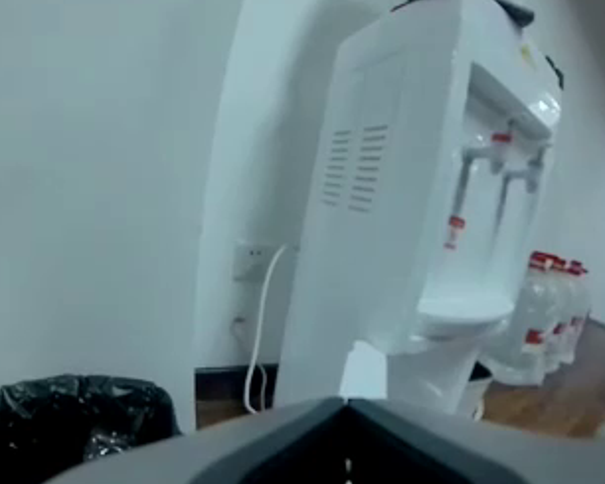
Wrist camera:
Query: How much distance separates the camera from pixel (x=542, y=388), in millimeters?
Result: 902mm
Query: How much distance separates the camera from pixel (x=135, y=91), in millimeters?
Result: 307mm
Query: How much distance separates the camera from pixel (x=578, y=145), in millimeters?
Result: 1136mm
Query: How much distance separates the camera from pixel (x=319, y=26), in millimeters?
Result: 597mm
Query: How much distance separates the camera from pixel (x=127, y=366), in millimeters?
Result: 361mm
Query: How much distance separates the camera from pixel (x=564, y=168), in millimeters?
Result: 1113mm
